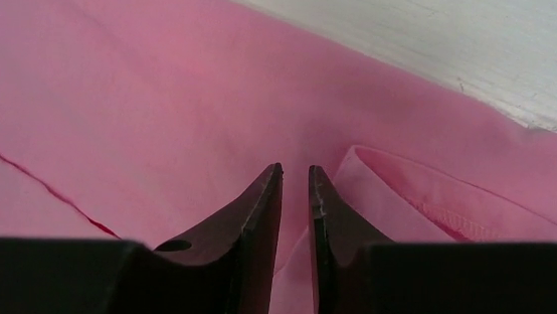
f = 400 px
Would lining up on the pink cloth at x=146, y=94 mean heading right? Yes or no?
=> no
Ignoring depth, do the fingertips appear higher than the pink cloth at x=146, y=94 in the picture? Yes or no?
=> no
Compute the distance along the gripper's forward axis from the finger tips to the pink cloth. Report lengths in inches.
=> 2.1 inches
